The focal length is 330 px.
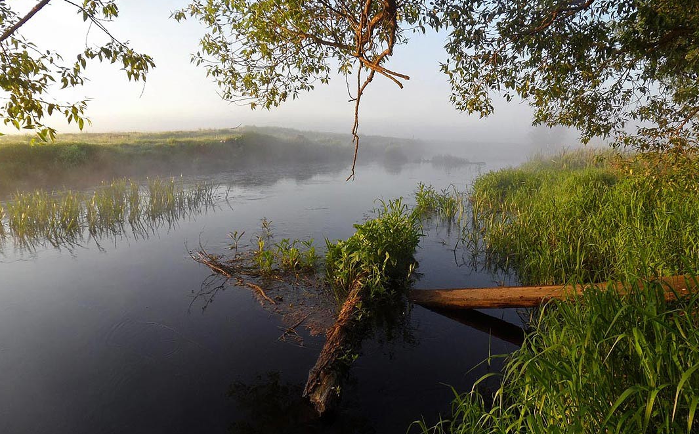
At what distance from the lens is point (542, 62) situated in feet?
19.5

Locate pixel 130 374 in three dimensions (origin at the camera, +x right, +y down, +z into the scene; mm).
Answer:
(-2579, 1854, 3842)

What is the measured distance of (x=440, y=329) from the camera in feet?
15.6

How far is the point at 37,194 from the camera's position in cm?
949

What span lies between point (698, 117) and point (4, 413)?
34.2 feet

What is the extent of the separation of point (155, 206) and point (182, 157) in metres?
11.0

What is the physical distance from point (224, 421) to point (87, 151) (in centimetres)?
1753

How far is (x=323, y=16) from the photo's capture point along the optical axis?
17.4 ft

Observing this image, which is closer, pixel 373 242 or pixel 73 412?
pixel 73 412

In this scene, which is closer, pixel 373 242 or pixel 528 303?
pixel 528 303

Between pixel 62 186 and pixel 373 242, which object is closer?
pixel 373 242

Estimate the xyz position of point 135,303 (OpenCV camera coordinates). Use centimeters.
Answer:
(-358, 145, 546)

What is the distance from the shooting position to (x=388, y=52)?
4.00 m

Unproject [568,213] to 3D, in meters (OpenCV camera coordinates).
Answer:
(4.65, -0.08, 6.93)

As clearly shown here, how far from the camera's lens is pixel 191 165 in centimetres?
2032

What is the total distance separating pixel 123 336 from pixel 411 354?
3.98 m

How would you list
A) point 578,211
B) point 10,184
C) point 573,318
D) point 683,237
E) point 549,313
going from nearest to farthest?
1. point 573,318
2. point 549,313
3. point 683,237
4. point 578,211
5. point 10,184

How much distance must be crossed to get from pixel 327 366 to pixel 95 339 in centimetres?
345

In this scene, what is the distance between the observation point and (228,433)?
3.09 metres

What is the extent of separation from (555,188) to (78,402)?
38.1 feet

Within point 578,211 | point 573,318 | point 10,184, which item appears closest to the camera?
point 573,318

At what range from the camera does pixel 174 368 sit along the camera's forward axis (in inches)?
155

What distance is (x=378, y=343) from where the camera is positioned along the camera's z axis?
4.45m
